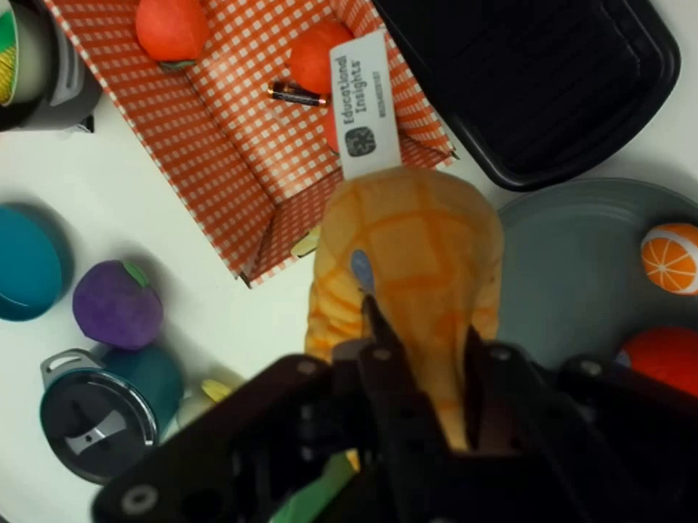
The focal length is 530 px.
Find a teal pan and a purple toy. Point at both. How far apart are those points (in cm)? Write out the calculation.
Teal pan: at (10, 265), depth ≈ 52.4 cm
Purple toy: at (118, 305), depth ≈ 46.5 cm
Difference across the image ≈ 13.2 cm
Depth difference = 52.4 - 46.5 = 5.9 cm
Distance = sqrt(difference across the image^2 + depth difference^2) = sqrt(13.2^2 + 5.9^2) = 14.5 cm
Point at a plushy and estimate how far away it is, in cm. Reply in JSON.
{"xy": [409, 224], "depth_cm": 16.4}
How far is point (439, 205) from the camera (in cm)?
16.7
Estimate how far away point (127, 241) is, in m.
0.51
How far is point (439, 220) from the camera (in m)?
0.16
